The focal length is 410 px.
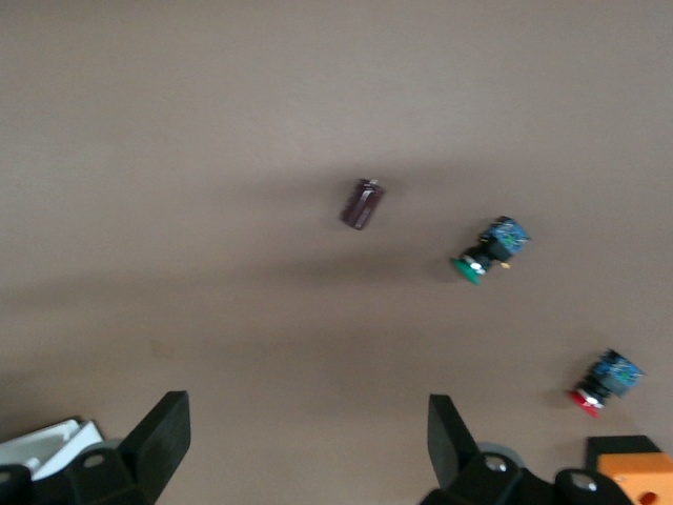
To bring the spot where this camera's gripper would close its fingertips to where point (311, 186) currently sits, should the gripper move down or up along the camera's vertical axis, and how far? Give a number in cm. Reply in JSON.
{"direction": "up", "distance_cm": 13.6}

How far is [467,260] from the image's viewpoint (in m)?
0.450

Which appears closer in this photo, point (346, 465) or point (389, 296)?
point (389, 296)

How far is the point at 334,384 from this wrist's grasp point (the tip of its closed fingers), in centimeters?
37.5

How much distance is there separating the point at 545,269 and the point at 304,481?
42.6 centimetres

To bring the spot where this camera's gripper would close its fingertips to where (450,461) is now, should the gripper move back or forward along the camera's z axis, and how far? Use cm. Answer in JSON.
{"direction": "back", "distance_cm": 4.5}

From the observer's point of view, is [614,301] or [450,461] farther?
[614,301]

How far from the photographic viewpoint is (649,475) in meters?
0.460

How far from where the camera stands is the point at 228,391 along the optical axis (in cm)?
53.5

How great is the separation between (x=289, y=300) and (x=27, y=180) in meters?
0.340

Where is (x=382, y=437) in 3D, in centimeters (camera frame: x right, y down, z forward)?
(5.7, 24.4, 53.9)

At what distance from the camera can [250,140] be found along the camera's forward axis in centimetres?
45.0

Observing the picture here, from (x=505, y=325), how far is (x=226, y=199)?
14.28 inches

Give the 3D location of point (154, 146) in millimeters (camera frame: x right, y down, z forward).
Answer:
(-209, -121, 457)

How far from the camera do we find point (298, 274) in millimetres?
487

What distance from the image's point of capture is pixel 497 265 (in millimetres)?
471

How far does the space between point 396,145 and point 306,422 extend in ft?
1.217

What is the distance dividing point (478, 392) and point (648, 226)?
0.900 feet

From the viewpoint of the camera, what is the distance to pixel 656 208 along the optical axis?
44.5 centimetres

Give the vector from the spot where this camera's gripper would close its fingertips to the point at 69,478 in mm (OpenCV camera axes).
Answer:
(-55, -5, -66)

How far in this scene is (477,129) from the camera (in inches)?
17.07

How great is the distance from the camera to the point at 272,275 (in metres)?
0.489

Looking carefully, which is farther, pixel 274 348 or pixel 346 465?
pixel 346 465

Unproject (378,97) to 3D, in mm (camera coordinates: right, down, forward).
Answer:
(41, -167, 431)

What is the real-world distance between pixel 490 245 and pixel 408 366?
0.600ft

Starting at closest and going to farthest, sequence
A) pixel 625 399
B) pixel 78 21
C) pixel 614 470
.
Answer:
pixel 78 21, pixel 614 470, pixel 625 399

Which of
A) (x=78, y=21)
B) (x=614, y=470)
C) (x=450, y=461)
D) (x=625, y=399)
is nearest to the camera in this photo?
(x=450, y=461)
